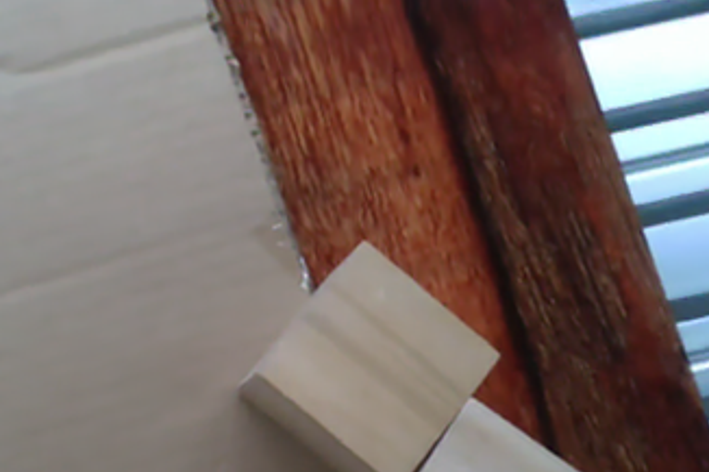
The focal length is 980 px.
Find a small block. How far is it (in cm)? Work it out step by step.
Position in the image: (366, 377)
Edge pixels: (299, 315), (443, 430)
Apparent size = √((443 - 299)² + (430 - 315)²) = 184 px
Real size ≈ 6.0 cm
Distance from the camera = focal length · real size / apparent size = 980 · 6.0 / 184 = 32.0 cm
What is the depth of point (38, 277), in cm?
37.4
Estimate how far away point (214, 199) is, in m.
0.380
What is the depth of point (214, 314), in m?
0.377
